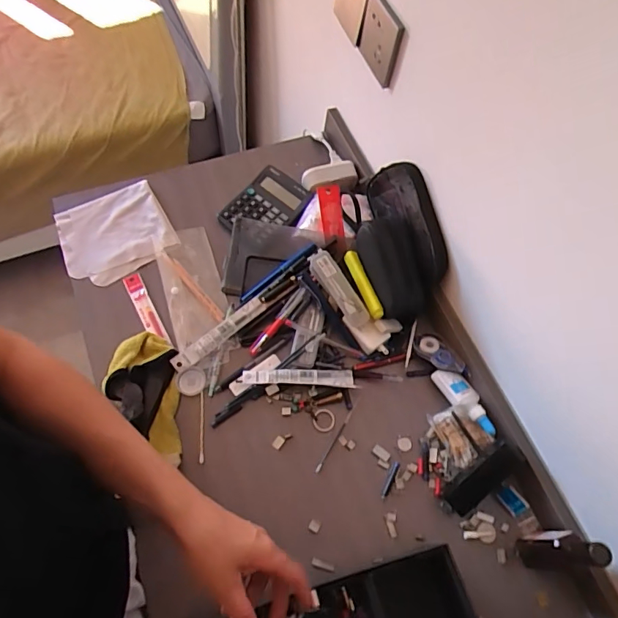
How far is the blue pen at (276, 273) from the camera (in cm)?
71.3
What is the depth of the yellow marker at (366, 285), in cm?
69.0
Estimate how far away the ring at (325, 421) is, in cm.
64.7
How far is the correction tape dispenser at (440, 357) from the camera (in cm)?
68.3
